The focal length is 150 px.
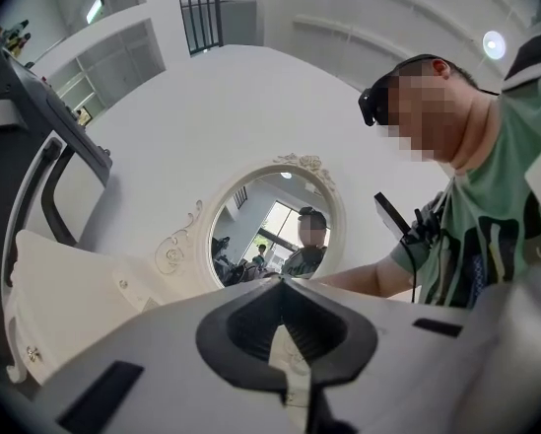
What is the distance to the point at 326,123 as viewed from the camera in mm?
808

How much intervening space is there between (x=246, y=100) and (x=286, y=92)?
33.4 centimetres

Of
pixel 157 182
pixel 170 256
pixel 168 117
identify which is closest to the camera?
pixel 170 256

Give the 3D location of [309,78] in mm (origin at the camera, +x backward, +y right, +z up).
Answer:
(-1078, 374, 1357)

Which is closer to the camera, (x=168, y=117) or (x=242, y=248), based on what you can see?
(x=242, y=248)

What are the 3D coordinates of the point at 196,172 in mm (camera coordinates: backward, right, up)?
(-639, -347, 205)

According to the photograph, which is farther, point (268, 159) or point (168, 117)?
point (168, 117)

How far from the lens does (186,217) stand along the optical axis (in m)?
0.554

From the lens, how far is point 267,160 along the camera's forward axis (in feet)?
2.117

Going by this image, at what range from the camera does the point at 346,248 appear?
21.81 inches

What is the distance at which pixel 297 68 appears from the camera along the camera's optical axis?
3.838ft

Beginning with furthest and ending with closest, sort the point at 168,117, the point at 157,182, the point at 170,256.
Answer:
the point at 168,117 > the point at 157,182 > the point at 170,256

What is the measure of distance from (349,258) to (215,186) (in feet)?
2.060

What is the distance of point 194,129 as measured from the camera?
74.7 centimetres

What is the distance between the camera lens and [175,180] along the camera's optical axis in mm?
622

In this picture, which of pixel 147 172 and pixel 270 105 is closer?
pixel 147 172

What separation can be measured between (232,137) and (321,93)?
0.922m

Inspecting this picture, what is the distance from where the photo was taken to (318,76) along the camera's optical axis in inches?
44.14

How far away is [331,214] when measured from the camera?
1.935ft

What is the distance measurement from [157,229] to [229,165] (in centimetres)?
42.1

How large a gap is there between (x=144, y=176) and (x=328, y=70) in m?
4.897

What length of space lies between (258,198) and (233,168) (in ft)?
0.608

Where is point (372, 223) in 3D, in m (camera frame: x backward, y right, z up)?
(-0.593, 0.465, -0.036)
